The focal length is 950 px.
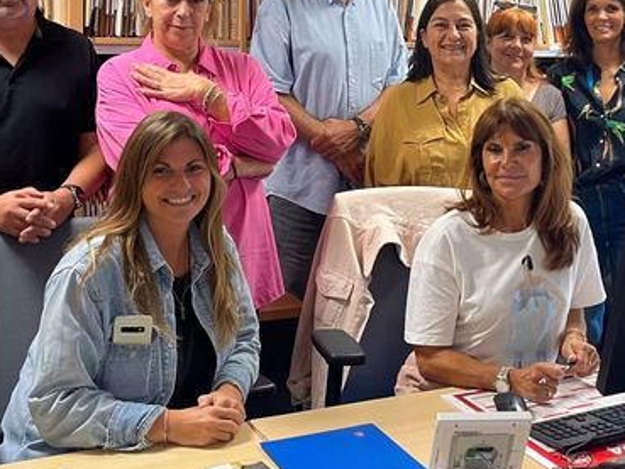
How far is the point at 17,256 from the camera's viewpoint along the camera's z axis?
83.6 inches

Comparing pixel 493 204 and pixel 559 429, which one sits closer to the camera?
pixel 559 429

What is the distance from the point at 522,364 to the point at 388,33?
5.31 ft

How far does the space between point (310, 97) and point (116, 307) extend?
1587 mm

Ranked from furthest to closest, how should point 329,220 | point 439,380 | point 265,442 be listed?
point 329,220
point 439,380
point 265,442

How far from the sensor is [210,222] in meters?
1.98

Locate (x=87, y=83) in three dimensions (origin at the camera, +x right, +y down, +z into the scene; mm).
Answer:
(-598, -401, 2543)

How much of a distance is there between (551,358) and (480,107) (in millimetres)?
964

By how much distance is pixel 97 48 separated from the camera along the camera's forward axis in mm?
3358

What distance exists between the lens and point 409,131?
2835 mm

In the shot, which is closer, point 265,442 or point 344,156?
point 265,442

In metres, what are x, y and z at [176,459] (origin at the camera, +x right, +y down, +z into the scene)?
(-0.23, 0.39, 1.68)

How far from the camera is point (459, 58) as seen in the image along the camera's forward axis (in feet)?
9.39

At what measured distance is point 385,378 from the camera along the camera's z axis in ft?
7.94

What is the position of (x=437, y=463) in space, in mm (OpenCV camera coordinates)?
(168, 307, 1280)

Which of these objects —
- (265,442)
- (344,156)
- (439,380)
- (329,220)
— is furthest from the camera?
(344,156)

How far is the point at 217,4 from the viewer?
126 inches

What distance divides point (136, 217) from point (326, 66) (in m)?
1.47

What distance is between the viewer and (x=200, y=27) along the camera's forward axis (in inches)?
98.9

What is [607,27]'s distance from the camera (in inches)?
123

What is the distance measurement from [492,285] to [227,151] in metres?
0.81

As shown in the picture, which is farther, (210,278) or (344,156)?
(344,156)

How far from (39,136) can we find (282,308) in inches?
46.9
